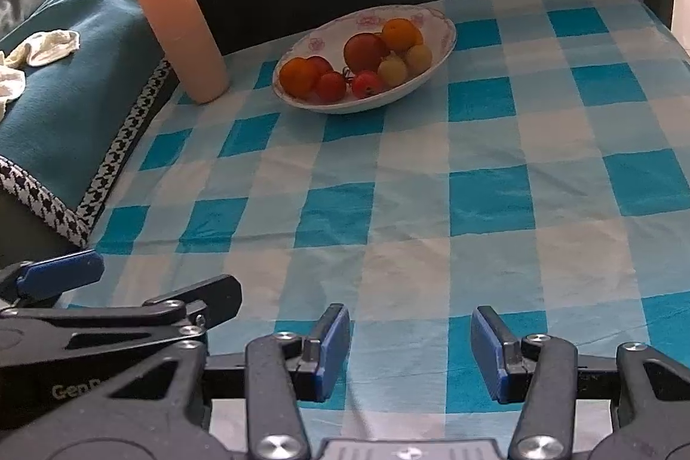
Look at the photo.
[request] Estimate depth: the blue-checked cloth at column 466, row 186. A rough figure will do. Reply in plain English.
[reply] The blue-checked cloth at column 466, row 186 has a depth from the camera of 12 in.
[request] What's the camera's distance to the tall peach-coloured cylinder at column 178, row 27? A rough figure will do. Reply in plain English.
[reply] The camera is separated from the tall peach-coloured cylinder at column 178, row 27 by 15 in.
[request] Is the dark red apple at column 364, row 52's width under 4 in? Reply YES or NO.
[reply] YES.
